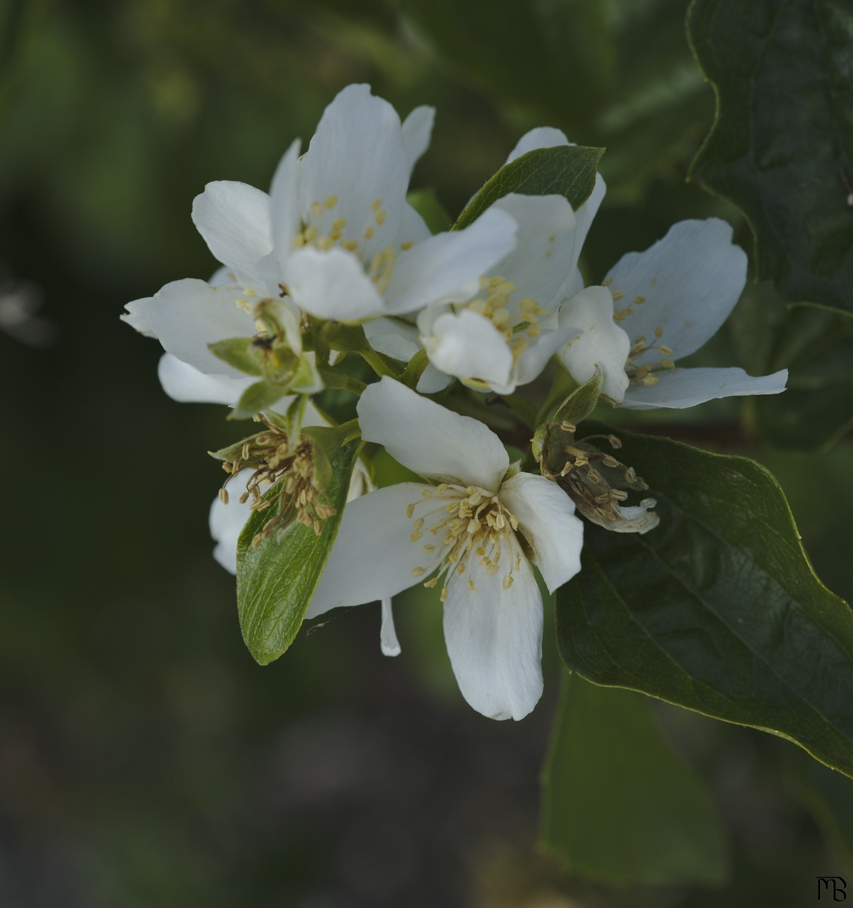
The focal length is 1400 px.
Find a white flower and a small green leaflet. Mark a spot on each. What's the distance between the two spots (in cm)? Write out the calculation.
White flower: at (458, 544), depth ≈ 14.1 cm
Small green leaflet: at (286, 569), depth ≈ 13.0 cm
Difference in the image plane ≈ 1.6 cm
Depth difference = 14.1 − 13.0 = 1.1 cm
Total distance = √(difference in the image plane² + depth difference²) = √(1.6² + 1.1²) = 1.9 cm
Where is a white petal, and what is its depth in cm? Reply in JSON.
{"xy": [497, 640], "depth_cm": 13.5}
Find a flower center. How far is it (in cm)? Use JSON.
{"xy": [467, 535], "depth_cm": 13.9}
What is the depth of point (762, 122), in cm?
14.8
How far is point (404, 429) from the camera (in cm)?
12.8
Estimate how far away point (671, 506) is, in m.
0.139
